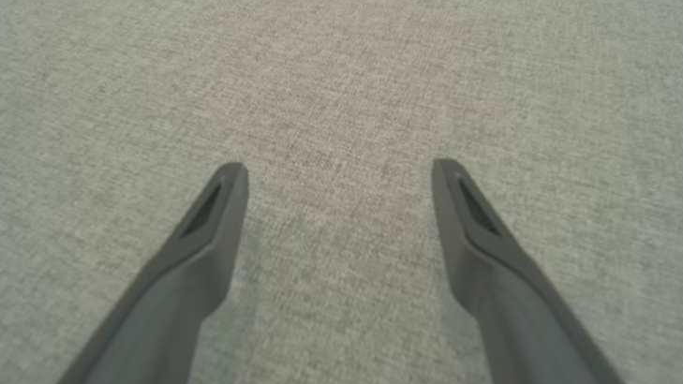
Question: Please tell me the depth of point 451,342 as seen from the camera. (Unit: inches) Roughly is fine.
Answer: about 4 inches

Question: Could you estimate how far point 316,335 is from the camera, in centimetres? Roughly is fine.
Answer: about 10 centimetres

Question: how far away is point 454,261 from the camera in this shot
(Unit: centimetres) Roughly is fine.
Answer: about 9 centimetres

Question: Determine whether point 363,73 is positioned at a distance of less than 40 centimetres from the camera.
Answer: yes

